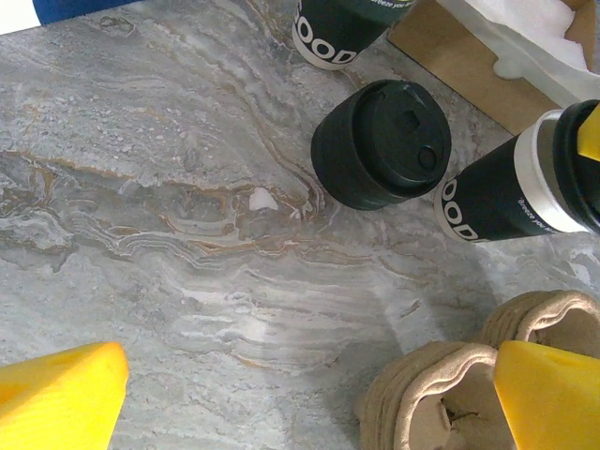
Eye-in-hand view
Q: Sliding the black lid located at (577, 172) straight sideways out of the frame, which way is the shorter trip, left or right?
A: right
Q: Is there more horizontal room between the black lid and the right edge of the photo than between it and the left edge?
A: no
